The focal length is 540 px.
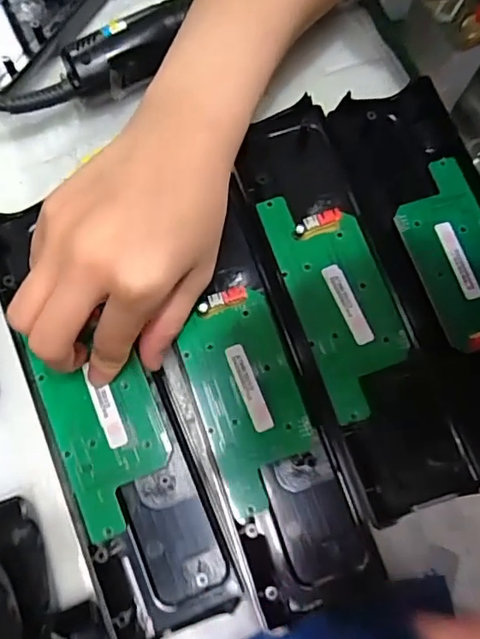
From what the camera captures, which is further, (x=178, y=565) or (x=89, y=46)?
(x=89, y=46)

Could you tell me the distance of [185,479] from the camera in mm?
293

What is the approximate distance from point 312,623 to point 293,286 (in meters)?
0.18

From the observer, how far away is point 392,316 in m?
0.31

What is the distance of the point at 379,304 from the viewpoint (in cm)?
30.9

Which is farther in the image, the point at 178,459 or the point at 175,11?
the point at 175,11

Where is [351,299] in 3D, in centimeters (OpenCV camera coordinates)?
(6.4, -1.1, 31.0)

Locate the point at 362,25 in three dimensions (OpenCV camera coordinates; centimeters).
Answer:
(8.7, -20.8, 38.2)

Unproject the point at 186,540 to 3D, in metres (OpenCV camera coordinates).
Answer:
(-0.028, 0.116, 0.285)

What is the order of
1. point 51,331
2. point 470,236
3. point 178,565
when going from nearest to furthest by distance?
point 51,331 < point 178,565 < point 470,236

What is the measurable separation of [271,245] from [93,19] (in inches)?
8.13

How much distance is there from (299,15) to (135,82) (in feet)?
0.36

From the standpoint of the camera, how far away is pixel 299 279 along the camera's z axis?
31.5 centimetres

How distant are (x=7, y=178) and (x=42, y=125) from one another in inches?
1.58

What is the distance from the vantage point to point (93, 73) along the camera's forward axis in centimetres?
32.5

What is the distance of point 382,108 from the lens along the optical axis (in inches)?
13.55

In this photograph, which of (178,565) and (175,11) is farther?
(175,11)

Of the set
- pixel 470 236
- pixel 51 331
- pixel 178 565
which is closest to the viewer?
pixel 51 331

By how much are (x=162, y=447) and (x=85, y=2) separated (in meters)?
0.30

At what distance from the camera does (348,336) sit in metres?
0.30

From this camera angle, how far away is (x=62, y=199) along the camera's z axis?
24.7 centimetres

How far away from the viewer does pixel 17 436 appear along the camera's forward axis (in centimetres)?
30.0

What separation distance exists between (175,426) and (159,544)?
0.199 ft
